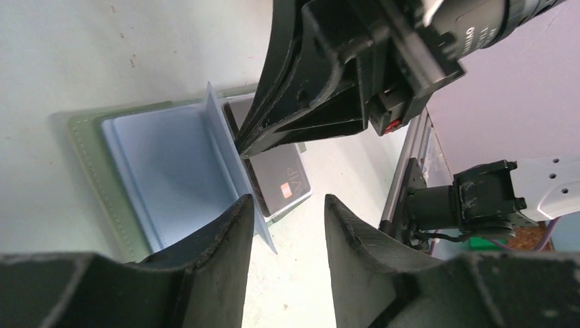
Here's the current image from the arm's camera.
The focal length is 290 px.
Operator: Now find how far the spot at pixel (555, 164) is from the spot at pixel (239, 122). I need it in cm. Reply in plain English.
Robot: Approximately 34.3 cm.
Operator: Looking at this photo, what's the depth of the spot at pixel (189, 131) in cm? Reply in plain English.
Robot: Roughly 18.1 cm from the viewpoint.
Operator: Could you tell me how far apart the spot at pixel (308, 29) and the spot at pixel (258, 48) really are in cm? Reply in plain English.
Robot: About 17.5 cm apart.
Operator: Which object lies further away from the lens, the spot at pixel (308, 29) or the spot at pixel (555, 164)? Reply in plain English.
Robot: The spot at pixel (555, 164), I'd say.
